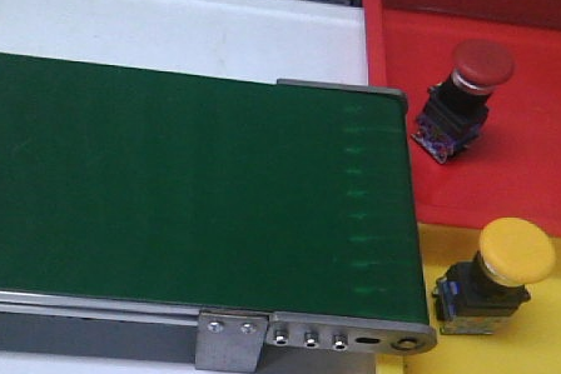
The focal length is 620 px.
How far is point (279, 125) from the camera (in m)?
0.343
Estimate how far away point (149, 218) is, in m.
0.303
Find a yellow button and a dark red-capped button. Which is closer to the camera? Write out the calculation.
Yellow button: at (517, 252), depth ~ 30.5 cm
Dark red-capped button: at (485, 61), depth ~ 37.3 cm
Comparison: 30.5 < 37.3
Closer to the camera: yellow button
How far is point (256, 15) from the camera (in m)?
0.496
